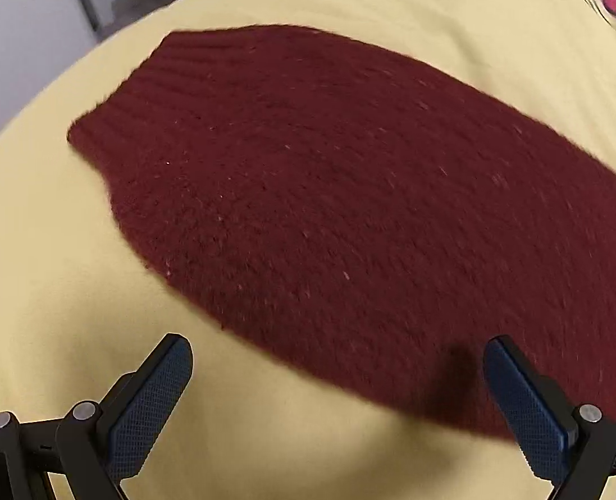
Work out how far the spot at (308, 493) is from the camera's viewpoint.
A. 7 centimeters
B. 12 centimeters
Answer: B
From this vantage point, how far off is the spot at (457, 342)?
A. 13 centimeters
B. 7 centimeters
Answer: A
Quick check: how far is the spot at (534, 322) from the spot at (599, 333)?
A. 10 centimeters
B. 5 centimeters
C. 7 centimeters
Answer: B
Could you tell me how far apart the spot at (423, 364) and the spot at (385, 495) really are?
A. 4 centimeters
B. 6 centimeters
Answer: B
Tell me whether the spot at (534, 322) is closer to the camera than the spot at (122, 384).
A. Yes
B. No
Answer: B
